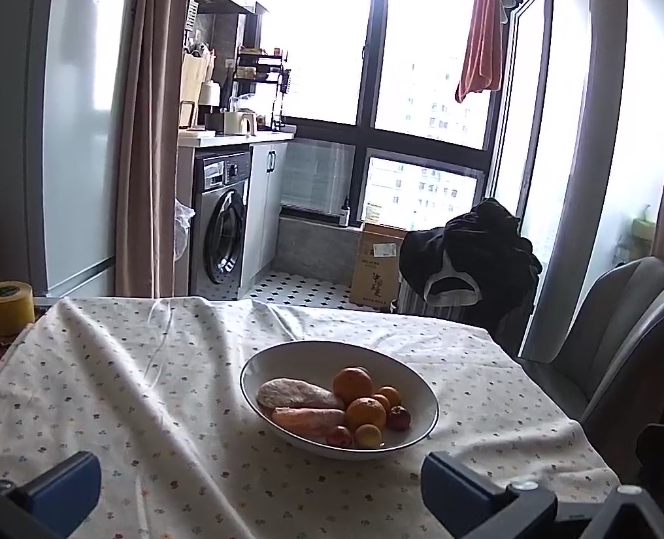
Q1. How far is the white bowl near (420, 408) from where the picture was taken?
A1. 498 mm.

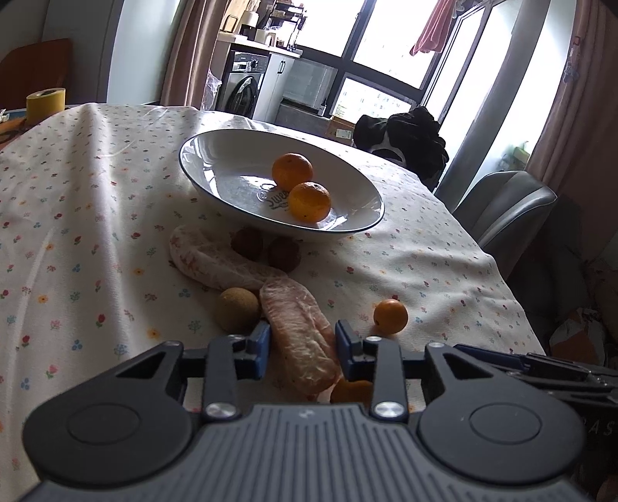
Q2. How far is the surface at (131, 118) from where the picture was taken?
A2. 363 mm.

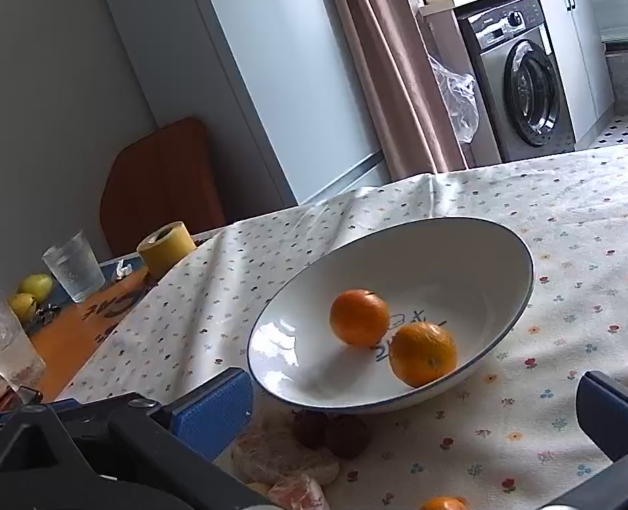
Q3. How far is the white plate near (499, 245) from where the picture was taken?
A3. 343 mm.

